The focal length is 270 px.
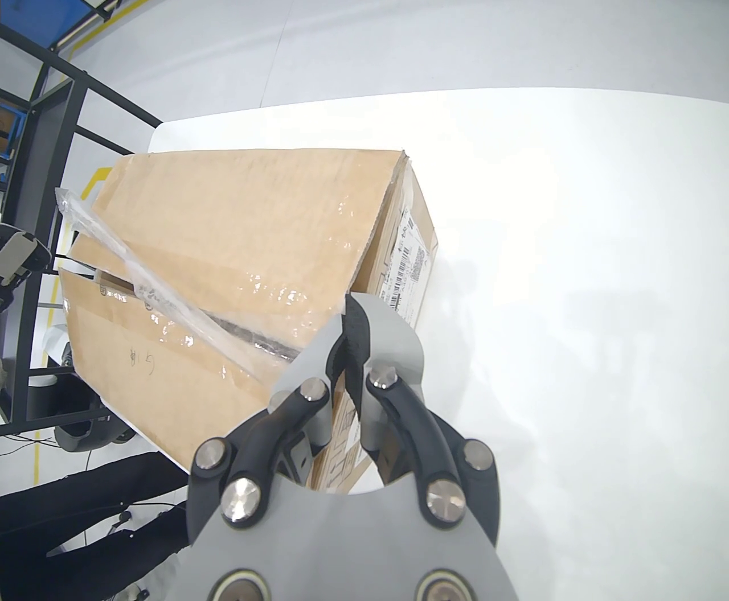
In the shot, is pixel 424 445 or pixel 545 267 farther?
pixel 545 267

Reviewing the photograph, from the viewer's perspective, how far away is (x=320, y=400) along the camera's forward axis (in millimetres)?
78

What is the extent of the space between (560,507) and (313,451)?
0.919 feet

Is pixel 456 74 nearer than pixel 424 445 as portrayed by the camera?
No

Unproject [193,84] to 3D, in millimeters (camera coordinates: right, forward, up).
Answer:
(-901, 1439, 1190)

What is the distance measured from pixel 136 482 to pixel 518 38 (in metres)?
1.812

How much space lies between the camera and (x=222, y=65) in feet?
4.506

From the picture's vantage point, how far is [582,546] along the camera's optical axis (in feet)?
0.719

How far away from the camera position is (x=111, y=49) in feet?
6.446

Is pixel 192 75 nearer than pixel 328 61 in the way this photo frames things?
No

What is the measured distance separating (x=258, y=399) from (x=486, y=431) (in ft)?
0.721

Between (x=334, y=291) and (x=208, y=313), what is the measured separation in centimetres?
8.8

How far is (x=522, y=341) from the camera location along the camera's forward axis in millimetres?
255

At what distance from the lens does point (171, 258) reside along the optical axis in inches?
7.65

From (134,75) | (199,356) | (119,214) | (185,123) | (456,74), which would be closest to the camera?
(199,356)

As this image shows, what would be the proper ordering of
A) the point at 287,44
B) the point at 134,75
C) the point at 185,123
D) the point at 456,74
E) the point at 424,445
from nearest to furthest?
the point at 424,445, the point at 185,123, the point at 456,74, the point at 287,44, the point at 134,75

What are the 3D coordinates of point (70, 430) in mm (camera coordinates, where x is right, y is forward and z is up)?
(-1192, 1070, -553)

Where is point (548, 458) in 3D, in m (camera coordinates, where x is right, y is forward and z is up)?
(0.173, 0.237, -0.145)

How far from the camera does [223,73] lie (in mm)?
1357

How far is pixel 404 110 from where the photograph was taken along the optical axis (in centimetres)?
32.2

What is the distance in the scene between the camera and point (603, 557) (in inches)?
8.33

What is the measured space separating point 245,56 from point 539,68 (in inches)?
53.49

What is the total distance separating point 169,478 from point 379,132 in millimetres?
1026
